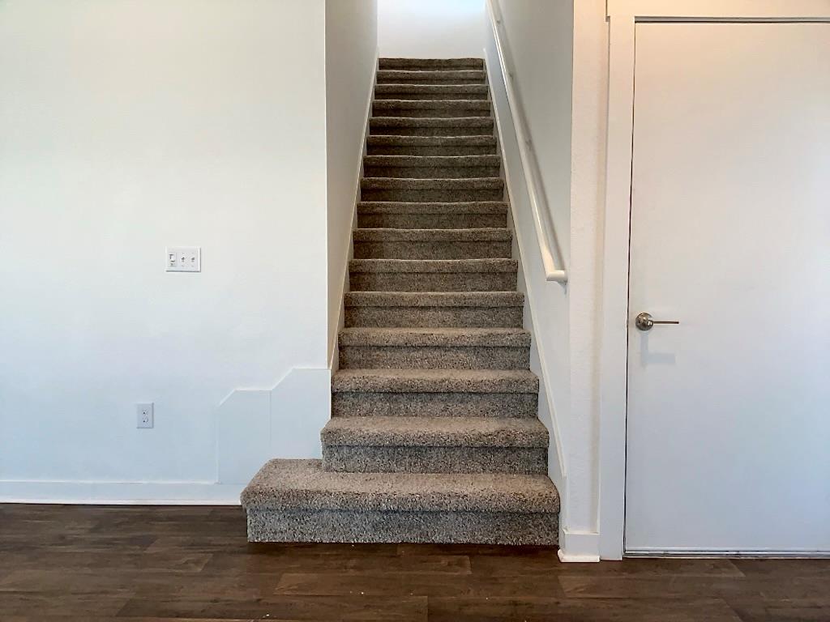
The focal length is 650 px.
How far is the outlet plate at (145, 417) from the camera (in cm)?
304.4
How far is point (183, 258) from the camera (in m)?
2.994
